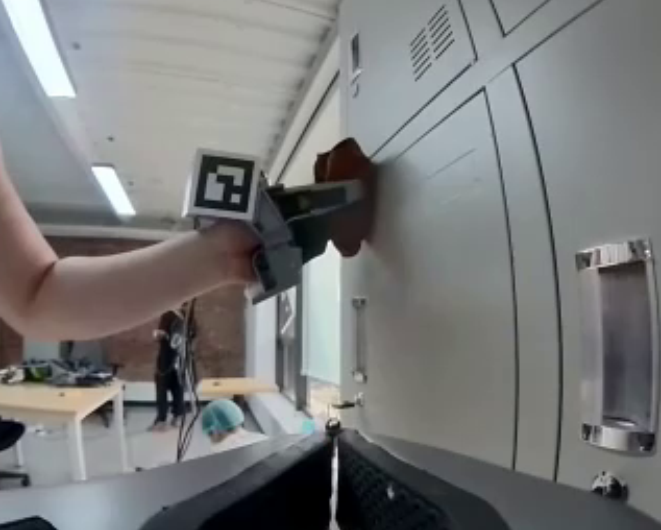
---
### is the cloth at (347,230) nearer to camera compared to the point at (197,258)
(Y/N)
N

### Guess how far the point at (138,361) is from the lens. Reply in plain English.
I'd say 369.7 centimetres.

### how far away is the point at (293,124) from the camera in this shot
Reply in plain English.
I'd estimate 230.1 centimetres.

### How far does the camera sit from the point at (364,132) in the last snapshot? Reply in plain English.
Close to 42.3 centimetres.

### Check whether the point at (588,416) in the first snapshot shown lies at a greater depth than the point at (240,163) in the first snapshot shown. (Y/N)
N

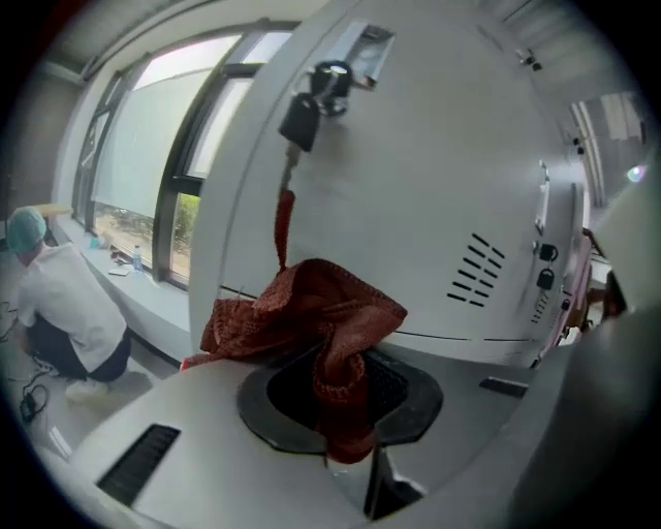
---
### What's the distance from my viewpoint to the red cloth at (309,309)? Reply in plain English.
The camera is 9.5 centimetres from the red cloth at (309,309).

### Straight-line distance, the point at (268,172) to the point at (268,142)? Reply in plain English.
About 2.1 centimetres, straight-line.

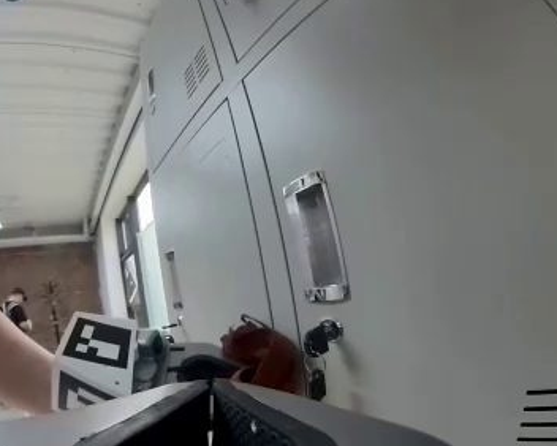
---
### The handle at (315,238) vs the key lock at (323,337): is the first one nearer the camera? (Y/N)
N

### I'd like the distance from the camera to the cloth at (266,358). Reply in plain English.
It's roughly 18.0 centimetres from the lens.

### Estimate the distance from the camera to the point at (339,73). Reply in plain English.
Its depth is about 19.3 centimetres.

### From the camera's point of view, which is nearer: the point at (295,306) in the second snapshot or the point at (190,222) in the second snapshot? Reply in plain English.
The point at (295,306) in the second snapshot, I think.

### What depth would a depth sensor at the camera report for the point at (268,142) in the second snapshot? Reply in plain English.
Depth: 7.8 centimetres.

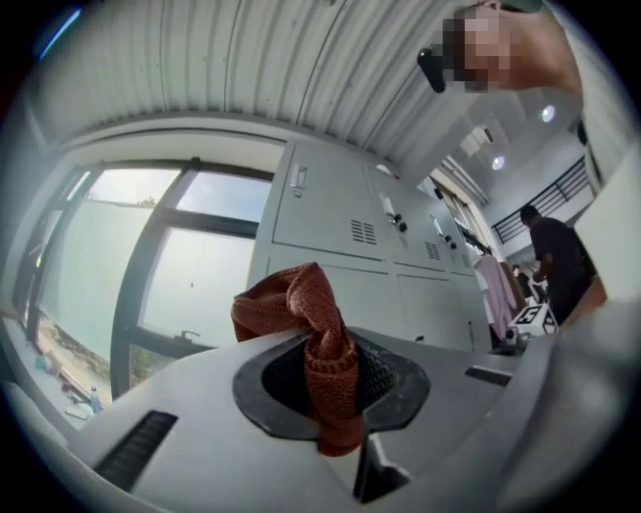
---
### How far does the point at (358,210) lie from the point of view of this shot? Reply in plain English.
39.4 centimetres.

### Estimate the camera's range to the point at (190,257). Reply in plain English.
I'd estimate 80.6 centimetres.

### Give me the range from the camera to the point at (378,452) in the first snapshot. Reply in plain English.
Approximately 8.8 centimetres.

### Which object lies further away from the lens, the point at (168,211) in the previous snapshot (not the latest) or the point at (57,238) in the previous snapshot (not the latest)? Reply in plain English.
The point at (57,238) in the previous snapshot (not the latest).

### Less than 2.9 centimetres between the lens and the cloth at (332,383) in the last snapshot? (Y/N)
N

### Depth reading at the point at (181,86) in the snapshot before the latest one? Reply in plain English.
Looks like 37.4 centimetres.

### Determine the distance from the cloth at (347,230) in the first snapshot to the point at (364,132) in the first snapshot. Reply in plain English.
Somewhere around 15.8 centimetres.

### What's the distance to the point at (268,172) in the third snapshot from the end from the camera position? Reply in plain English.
Looks like 8.3 centimetres.

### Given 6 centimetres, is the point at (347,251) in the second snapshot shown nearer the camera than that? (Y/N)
N

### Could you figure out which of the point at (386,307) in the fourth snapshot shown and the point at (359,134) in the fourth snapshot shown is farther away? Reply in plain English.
The point at (359,134) in the fourth snapshot shown is farther.

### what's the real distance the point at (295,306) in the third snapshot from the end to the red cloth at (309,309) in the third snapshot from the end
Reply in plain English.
It's about 0.9 centimetres.

